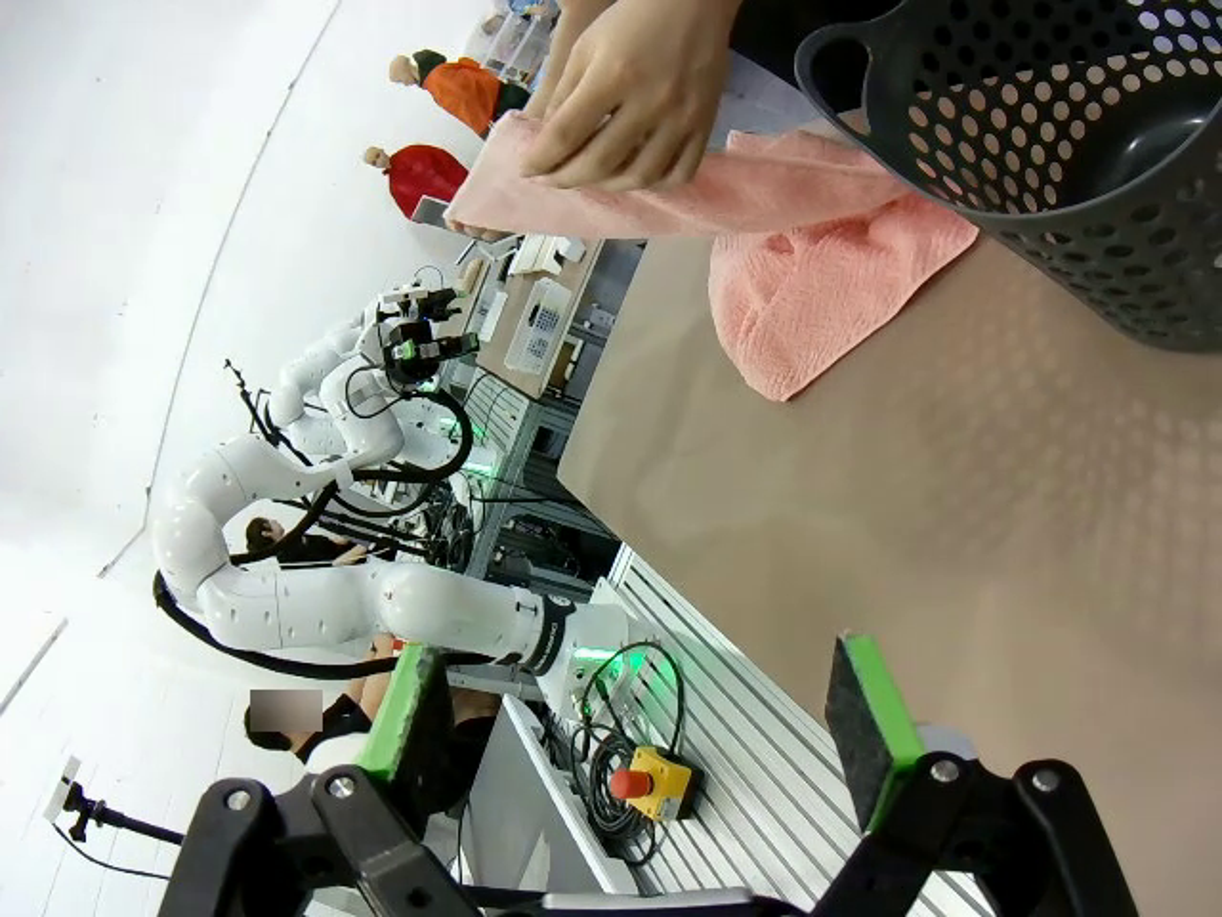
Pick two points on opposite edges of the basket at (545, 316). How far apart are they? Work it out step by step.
Real span ≈ 27.4 cm
Edges: (524, 371), (558, 284)
Apparent span = √((558 - 524)² + (371 - 284)²) = 93 px
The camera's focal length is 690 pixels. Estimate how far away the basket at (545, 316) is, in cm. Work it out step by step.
Depth = focal length · real span / apparent span = 690 · 27.4 / 93 = 203.3 cm
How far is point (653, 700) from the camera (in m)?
0.96
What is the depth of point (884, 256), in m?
0.60
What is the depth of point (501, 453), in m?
2.01
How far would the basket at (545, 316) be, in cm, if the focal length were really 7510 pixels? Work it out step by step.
Depth = focal length · real span / apparent span = 7510 · 27.4 / 93 = 2212.6 cm
